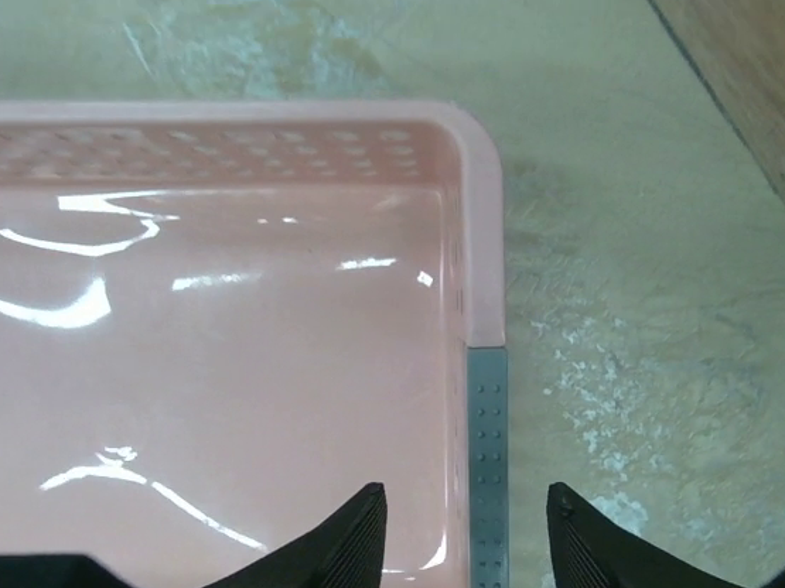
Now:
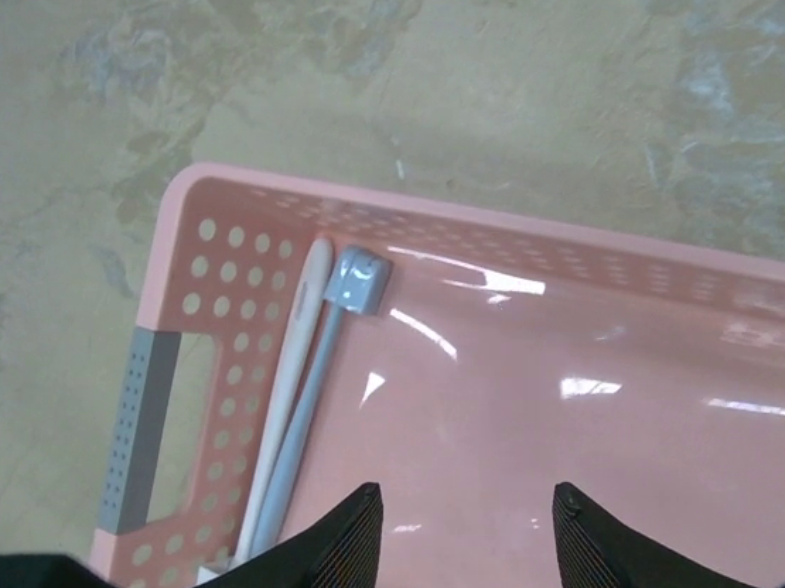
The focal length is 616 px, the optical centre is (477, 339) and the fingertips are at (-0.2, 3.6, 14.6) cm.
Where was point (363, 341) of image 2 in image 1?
out of view
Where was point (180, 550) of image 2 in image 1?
out of view
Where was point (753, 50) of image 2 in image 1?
out of view
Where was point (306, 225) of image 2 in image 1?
out of view
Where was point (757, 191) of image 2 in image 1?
[249, 55]
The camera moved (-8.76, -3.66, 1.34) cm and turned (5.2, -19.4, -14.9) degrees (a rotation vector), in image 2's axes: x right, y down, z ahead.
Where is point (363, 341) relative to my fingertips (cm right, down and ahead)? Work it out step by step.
Match in image 1: out of view, so can't triangulate
Depth by eye ≈ 28.9 cm
Right of the camera = (x − centre x) × depth ÷ focal length = (363 − 477) × 28.9 ÷ 616 = -5.3 cm
Down from the camera = (y − centre y) × depth ÷ focal length = (341 − 339) × 28.9 ÷ 616 = 0.1 cm
From the fingertips = (right, down, depth) − fingertips = (-5.3, 0.1, 28.9) − (-0.2, 3.6, 14.6) = (-5.1, -3.5, 14.3) cm
Would closing now pinch that exact spot? no
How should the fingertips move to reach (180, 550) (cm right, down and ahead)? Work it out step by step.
Match in image 1: out of view, so can't triangulate
Depth by eye ≈ 25.5 cm
Right of the camera = (x − centre x) × depth ÷ focal length = (180 − 477) × 25.5 ÷ 616 = -12.3 cm
Down from the camera = (y − centre y) × depth ÷ focal length = (550 − 339) × 25.5 ÷ 616 = 8.7 cm
From the fingertips = (right, down, depth) − fingertips = (-12.3, 8.7, 25.5) − (-0.2, 3.6, 14.6) = (-12.1, 5.1, 10.9) cm
Would closing now pinch that exact spot? no
